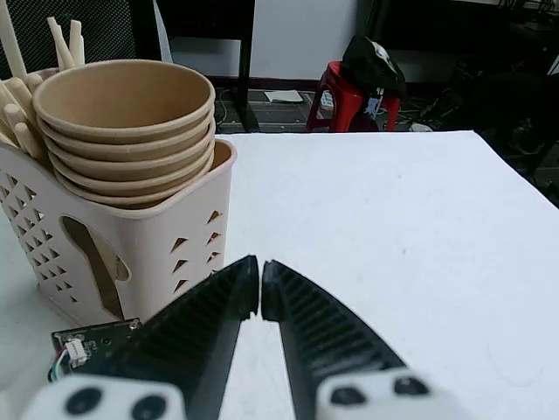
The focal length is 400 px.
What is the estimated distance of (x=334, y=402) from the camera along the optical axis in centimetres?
7.3

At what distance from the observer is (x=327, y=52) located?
1.601 metres

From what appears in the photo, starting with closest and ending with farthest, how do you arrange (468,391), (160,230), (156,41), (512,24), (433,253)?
(160,230) → (468,391) → (433,253) → (156,41) → (512,24)

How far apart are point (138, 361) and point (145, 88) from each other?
0.149 m

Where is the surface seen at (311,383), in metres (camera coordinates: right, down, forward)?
(0.007, 0.036, 0.080)

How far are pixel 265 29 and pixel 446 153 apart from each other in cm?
120.4

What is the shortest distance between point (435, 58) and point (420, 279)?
1483 millimetres

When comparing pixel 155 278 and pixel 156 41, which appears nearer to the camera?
pixel 155 278

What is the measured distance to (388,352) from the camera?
8.9cm

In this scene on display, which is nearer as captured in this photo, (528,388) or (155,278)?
(155,278)

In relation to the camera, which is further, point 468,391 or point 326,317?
point 468,391

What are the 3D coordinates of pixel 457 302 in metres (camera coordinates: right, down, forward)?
(0.149, 0.082, 0.326)

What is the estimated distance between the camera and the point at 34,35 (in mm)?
531

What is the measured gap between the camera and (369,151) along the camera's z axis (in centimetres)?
47.6

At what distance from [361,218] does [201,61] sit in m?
1.310

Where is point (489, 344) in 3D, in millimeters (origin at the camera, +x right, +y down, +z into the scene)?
(162, 107, 301)

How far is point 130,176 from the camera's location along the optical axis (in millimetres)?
156

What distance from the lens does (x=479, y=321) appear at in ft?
1.031

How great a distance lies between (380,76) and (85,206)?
977mm

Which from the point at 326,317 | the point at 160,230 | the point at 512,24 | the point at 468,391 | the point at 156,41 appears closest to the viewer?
the point at 326,317

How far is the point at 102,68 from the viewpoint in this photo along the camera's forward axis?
18.8 cm

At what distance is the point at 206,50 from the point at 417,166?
1.234 meters

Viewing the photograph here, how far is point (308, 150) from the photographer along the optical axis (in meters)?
0.472
